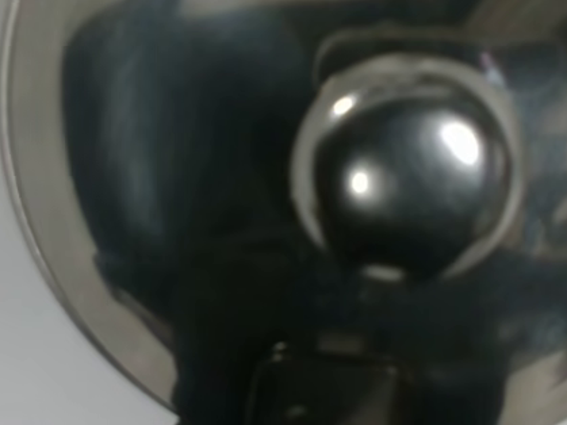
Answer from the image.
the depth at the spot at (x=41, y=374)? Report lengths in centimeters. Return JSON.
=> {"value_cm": 36.0}
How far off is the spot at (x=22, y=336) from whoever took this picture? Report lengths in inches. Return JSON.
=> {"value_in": 14.1}
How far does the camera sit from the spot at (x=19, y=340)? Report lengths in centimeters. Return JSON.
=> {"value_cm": 35.9}
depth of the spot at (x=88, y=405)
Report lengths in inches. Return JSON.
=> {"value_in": 14.3}
